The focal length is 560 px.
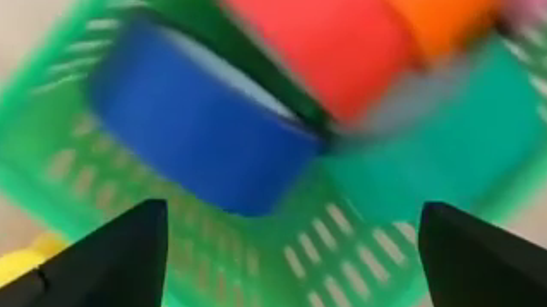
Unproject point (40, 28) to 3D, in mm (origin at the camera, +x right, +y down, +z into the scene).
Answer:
(-75, -41, 175)

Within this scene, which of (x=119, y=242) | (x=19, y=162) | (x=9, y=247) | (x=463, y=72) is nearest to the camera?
(x=119, y=242)

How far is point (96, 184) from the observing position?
145mm

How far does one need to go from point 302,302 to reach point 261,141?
0.06 meters

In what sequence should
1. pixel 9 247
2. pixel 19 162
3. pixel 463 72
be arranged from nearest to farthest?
pixel 19 162
pixel 463 72
pixel 9 247

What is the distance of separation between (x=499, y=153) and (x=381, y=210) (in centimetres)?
3.7

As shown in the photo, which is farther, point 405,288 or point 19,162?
point 405,288

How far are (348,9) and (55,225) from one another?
85 millimetres

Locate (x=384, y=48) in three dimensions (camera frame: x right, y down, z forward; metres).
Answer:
(0.027, -0.026, 0.137)

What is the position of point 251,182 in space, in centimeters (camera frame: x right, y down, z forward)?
(-0.6, 0.8, 14.8)

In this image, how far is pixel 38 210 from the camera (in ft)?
0.42

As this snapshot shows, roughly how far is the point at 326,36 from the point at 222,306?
77mm

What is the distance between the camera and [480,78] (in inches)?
6.09

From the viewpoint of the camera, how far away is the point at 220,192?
0.15 meters

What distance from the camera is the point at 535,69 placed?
0.17 meters

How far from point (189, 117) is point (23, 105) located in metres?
0.04

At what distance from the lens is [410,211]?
0.17 m

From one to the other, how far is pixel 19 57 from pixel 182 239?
82mm

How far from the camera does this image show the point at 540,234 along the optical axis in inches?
9.31

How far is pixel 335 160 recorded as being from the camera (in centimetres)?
16.9

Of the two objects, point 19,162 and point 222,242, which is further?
point 222,242

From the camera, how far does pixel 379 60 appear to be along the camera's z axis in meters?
0.14

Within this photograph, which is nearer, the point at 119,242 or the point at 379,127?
the point at 119,242
